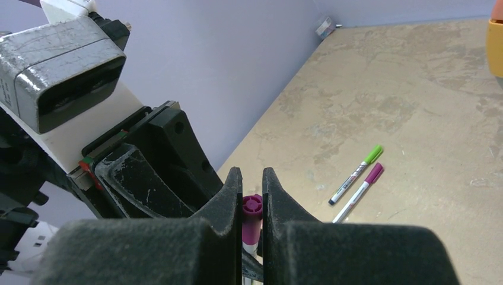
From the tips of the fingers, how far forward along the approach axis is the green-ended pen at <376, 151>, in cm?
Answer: ~20.2 cm
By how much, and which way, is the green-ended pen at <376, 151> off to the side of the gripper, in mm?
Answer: right 221 mm
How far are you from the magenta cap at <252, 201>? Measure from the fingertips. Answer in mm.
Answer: ~21 mm
